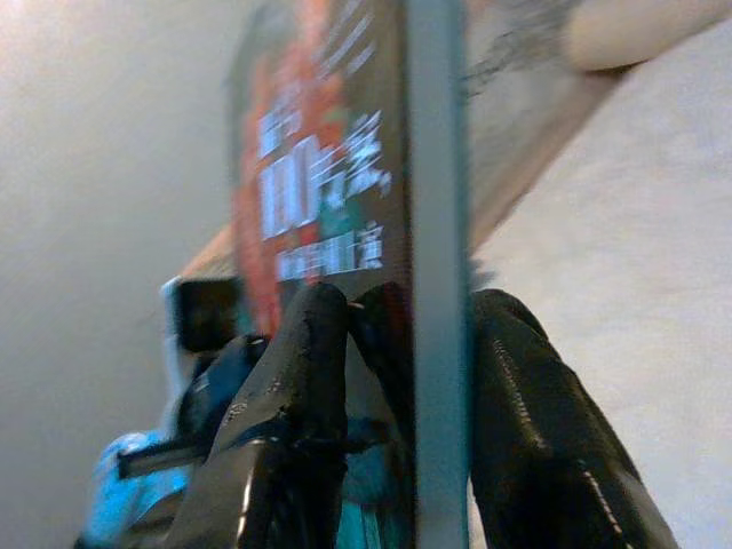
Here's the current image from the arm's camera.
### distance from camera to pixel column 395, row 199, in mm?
roughly 84 mm

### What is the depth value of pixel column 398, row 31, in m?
roughly 0.080 m

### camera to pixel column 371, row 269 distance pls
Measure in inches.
roughly 3.8 in

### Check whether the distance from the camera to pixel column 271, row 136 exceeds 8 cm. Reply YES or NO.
YES

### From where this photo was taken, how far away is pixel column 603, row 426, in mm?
roughly 62 mm

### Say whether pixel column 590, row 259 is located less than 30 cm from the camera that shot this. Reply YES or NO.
NO

